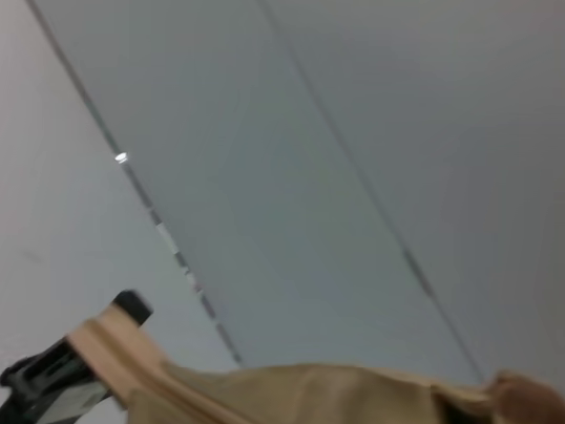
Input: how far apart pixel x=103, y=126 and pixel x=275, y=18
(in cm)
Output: 39.4
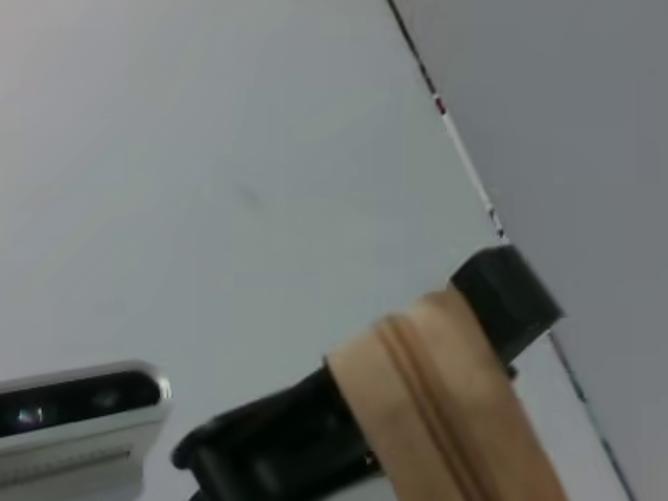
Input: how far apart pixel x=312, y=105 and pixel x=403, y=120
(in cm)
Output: 7.6
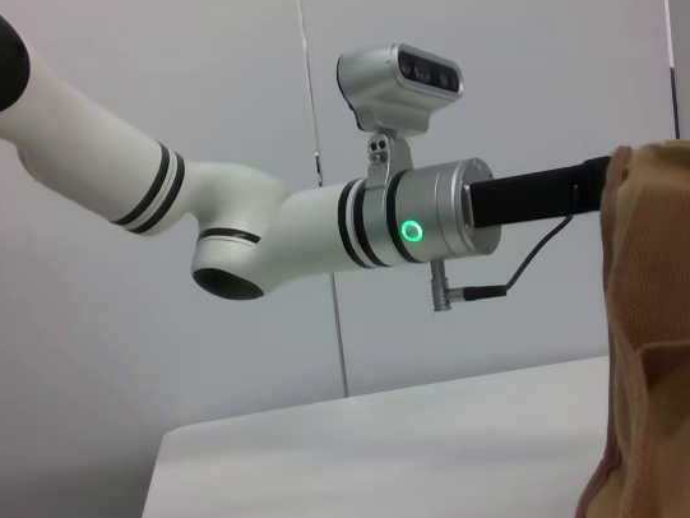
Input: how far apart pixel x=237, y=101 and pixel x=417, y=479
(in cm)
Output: 41.2
